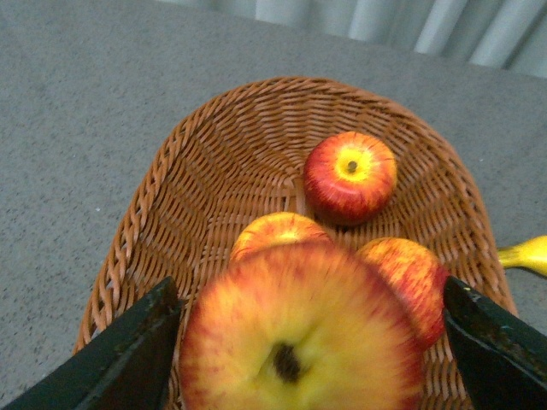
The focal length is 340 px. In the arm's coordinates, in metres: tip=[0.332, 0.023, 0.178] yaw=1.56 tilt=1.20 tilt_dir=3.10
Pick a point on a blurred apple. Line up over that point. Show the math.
Blurred apple: at (299, 350)
Where the gripper would land: (303, 281)
Offset right in the image ≈ -0.004 m
Offset up in the image ≈ -0.022 m
Image right, in the arm's axes = (cos(yaw), sin(yaw)) = (cos(1.56), sin(1.56)) = (0.011, 1.000)
Image up, in the arm's axes = (-sin(yaw), cos(yaw)) = (-1.000, 0.011)
Move = offset right × image right + offset up × image up = -0.004 × (0.011, 1.000) + (-0.022) × (-1.000, 0.011) = (0.022, -0.004) m
Target = tip + move = (0.332, 0.023) + (0.022, -0.004) = (0.354, 0.019) m
Distance to move = √(0.022² + (-0.004)²) = 0.022 m
Lined up before the move (within 0.02 m)? 0.022 ≥ 0.02, so no
